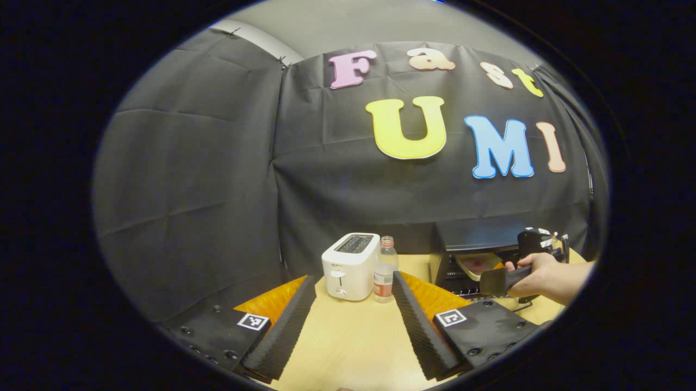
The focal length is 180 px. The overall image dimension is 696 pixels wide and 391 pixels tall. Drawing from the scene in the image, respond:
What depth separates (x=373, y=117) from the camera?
2.290 feet

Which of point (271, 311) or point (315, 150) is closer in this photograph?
point (271, 311)

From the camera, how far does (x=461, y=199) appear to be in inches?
24.38

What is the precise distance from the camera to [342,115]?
0.738 meters

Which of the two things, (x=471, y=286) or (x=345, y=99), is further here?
(x=345, y=99)

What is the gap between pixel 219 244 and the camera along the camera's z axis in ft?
1.703

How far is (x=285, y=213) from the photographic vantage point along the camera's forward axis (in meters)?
0.845

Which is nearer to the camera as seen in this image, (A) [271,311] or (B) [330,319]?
(A) [271,311]

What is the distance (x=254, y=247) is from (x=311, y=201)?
1.225ft

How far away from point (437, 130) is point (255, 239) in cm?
94.7

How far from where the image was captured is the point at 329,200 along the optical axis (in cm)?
80.1

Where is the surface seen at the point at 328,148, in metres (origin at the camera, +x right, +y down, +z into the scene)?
(-0.092, -0.268, 0.772)

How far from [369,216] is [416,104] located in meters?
0.623

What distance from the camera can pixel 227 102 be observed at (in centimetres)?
52.4

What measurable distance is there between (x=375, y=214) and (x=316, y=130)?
0.536 metres

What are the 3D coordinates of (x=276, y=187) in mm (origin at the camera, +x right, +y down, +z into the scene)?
(-356, -66, 805)

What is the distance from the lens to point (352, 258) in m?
0.431
